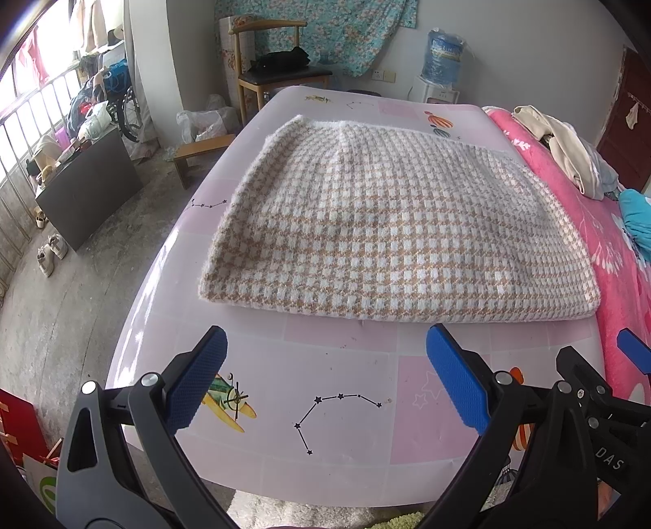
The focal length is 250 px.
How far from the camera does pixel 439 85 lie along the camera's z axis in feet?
3.96

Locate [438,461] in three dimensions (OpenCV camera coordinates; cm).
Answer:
(9.2, 16.8, 14.1)

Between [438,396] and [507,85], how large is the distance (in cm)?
222.4

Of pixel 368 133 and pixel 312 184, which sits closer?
pixel 312 184

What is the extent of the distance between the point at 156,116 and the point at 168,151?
0.26 metres

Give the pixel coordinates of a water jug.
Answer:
(444, 53)

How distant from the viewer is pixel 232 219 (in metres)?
0.21

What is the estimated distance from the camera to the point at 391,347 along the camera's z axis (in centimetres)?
19.9

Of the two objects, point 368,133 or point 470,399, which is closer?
point 470,399

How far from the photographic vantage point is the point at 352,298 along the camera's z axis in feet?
0.64

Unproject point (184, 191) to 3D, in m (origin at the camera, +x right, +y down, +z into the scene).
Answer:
(-0.680, -0.327, 1.026)

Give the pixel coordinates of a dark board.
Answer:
[90,191]

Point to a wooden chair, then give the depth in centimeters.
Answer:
(281,77), 89.2 centimeters

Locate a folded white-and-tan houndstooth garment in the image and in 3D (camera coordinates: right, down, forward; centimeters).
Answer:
[391,228], at (5.7, -2.8, 21.9)

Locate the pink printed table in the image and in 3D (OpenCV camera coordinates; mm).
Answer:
[346,407], at (15, 116, 172)

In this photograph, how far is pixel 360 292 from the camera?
19.9cm

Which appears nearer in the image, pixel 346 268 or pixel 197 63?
pixel 346 268

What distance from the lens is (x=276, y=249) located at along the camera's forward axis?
224 millimetres

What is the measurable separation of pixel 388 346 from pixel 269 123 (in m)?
0.43

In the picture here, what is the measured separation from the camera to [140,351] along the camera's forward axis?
18.1cm

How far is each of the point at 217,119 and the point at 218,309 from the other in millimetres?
1361

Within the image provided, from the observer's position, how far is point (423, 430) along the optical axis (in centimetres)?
15.9
